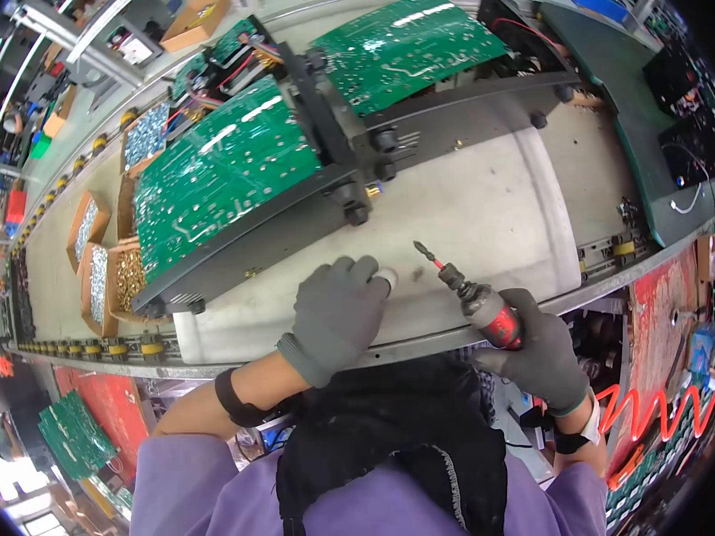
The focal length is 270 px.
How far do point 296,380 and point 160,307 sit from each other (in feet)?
0.556

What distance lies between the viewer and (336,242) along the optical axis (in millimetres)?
321

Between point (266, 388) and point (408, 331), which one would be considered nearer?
point (266, 388)

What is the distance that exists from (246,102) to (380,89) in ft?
0.494

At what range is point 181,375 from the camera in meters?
0.340

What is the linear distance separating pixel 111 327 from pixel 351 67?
700mm

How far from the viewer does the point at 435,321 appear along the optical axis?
0.312 meters

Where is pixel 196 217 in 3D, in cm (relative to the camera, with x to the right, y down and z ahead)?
(-15.8, -5.0, 23.3)

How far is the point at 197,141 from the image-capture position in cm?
24.7

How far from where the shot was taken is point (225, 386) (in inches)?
9.48

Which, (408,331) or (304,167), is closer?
(304,167)

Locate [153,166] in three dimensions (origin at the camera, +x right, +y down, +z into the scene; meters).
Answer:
(-0.258, -0.130, 0.260)

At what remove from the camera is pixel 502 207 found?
0.998 ft

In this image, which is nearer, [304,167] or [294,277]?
[304,167]

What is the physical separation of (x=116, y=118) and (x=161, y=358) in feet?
2.021

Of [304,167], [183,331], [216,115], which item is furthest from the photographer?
[183,331]

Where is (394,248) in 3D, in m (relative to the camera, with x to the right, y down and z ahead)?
(0.043, -0.023, 0.316)

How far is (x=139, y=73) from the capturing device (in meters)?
0.358

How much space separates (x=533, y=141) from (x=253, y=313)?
45.9cm

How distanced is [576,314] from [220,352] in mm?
953

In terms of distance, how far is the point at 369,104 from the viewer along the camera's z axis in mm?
266

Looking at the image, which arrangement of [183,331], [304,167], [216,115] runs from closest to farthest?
[304,167] < [216,115] < [183,331]

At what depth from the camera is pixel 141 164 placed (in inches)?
15.27
